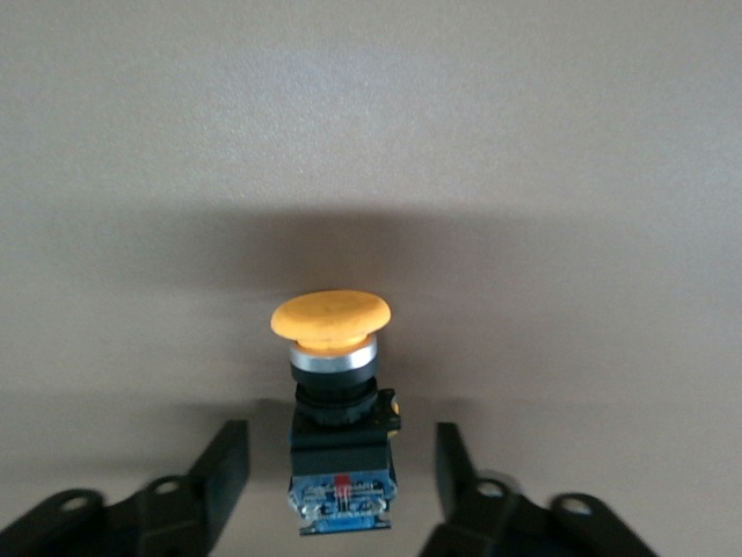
I'm trying to aim at the orange-yellow button — tell me the sideways and up/down shift. Give it in mm. Tell me briefly.

Roughly 4 mm to the left and 49 mm up.

